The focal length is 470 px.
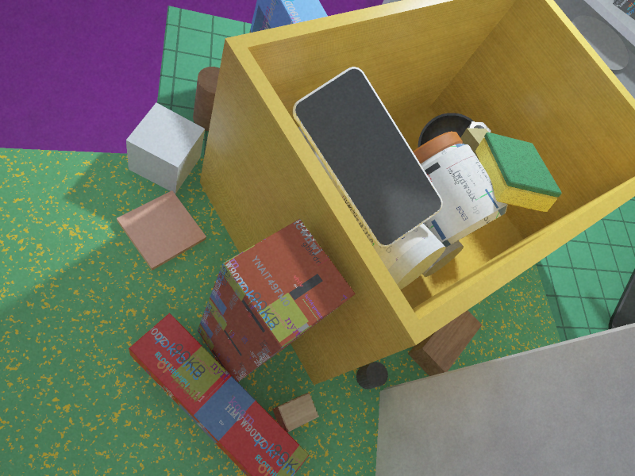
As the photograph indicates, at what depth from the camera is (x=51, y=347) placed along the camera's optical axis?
1.423ft

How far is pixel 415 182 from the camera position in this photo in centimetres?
42.1

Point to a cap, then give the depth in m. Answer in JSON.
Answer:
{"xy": [371, 375], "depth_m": 0.488}

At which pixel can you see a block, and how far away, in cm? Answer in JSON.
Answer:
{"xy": [295, 412], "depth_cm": 45.1}

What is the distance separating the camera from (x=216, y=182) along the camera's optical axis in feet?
1.633

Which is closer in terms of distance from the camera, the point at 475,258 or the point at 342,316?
the point at 342,316

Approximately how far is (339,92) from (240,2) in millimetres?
1543

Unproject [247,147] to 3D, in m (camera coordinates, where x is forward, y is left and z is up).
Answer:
(0.398, 0.059, 0.076)

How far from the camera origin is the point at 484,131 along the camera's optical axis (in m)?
0.558

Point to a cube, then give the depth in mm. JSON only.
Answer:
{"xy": [164, 147], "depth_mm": 484}

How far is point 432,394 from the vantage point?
1.345ft

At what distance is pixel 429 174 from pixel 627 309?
0.414 m

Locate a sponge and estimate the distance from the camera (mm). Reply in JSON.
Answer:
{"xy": [517, 172], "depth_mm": 449}

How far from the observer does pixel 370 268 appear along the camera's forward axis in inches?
12.36

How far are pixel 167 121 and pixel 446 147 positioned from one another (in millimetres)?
288

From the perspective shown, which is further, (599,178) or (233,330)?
(599,178)

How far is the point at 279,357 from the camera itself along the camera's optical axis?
0.494 m

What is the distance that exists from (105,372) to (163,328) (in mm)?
70

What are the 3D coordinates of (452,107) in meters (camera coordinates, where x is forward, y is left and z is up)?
(0.671, -0.192, 0.185)

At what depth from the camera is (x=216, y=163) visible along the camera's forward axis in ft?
1.559
